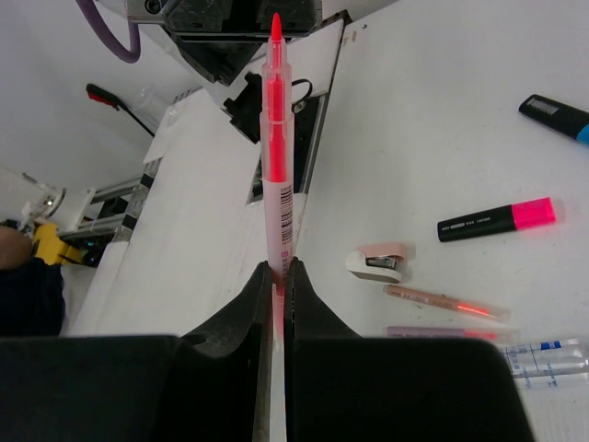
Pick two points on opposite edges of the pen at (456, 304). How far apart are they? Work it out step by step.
True size ≈ 12.2 cm
Opposite edges: (384, 288), (507, 316)
Size in the image = √((507 − 384)² + (316 − 288)²) = 126 px
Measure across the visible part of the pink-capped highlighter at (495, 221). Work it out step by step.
True size ≈ 2.4 cm
Opposite edges: (493, 209), (498, 232)
Size in the image = √((498 − 493)² + (232 − 209)²) = 24 px
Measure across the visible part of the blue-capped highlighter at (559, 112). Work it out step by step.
True size ≈ 2.6 cm
Opposite edges: (552, 128), (563, 104)
Size in the image = √((563 − 552)² + (128 − 104)²) = 26 px
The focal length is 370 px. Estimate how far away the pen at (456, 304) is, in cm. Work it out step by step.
Depth = focal length × true size ÷ size in the image = 370 × 12.2 ÷ 126 = 35.8 cm
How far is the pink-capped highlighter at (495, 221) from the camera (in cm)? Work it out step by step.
Depth = focal length × true size ÷ size in the image = 370 × 2.4 ÷ 24 = 37.0 cm
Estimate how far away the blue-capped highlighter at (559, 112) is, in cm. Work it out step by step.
Depth = focal length × true size ÷ size in the image = 370 × 2.6 ÷ 26 = 37.0 cm
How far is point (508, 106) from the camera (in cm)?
41.6
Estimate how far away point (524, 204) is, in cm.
34.4
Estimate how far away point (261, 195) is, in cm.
62.2
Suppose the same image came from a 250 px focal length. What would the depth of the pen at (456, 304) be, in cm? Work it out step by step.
Depth = focal length × true size ÷ size in the image = 250 × 12.2 ÷ 126 = 24.2 cm
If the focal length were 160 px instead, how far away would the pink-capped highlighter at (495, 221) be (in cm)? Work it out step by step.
Depth = focal length × true size ÷ size in the image = 160 × 2.4 ÷ 24 = 16.0 cm
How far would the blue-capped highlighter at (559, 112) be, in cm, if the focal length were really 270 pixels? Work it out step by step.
Depth = focal length × true size ÷ size in the image = 270 × 2.6 ÷ 26 = 27.0 cm
